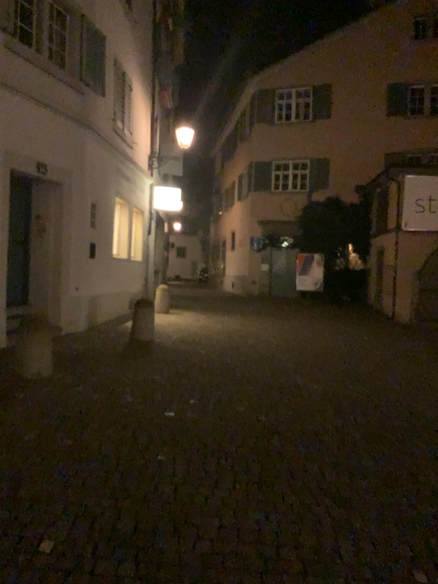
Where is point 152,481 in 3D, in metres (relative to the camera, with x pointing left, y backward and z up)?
(0.42, -3.13, -1.25)

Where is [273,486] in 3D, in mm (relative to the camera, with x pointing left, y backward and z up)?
(-363, -3201, -1305)

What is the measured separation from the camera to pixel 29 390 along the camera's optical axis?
15.4 ft

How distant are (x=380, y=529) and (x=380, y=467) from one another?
0.87 metres

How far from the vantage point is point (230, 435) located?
4020 mm

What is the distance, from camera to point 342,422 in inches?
179

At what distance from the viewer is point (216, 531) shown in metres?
2.63

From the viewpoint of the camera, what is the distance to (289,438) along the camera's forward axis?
408 centimetres

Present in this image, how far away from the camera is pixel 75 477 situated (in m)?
3.10

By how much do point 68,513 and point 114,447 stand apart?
90 cm

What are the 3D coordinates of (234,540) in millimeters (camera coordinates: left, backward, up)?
(-88, -2564, -1331)

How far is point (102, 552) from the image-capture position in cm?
239

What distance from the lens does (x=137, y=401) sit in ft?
15.2

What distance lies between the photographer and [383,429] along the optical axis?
14.5ft
